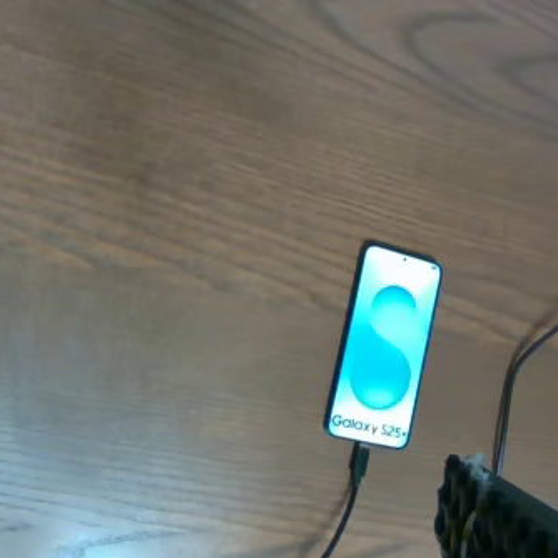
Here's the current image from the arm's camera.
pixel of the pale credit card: Pale credit card not found.
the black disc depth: Black disc not found.
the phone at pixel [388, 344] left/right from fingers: 142 millimetres to the right.
